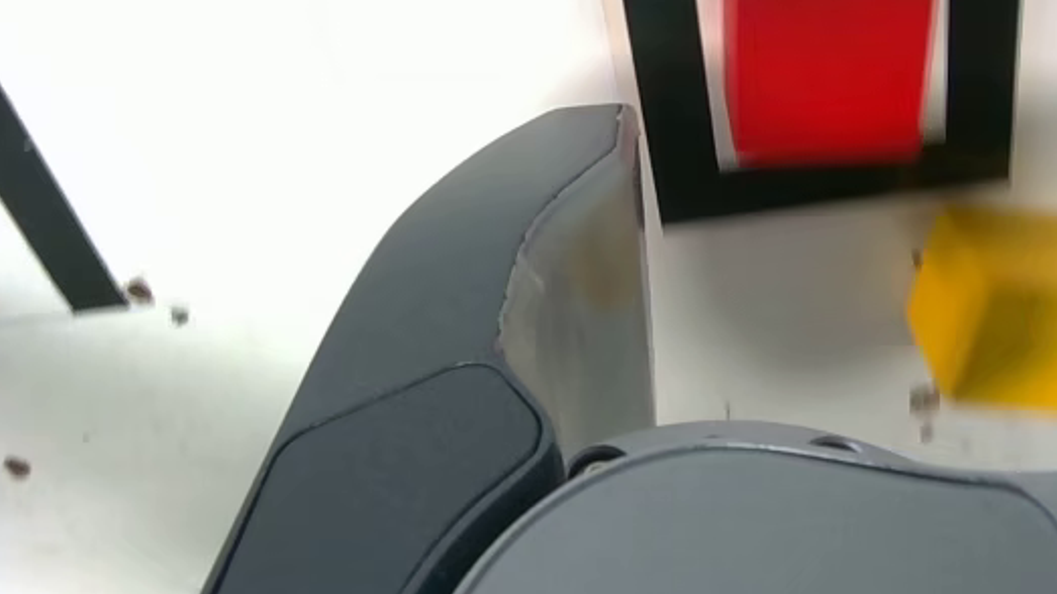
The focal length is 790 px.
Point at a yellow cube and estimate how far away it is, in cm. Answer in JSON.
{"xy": [1025, 314], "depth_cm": 19.4}
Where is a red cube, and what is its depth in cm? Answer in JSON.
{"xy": [827, 17], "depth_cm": 15.5}
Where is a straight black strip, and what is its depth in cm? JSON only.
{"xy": [19, 174], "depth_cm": 22.4}
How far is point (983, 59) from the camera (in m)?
0.201
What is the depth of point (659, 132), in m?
0.213
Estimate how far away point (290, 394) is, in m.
0.261
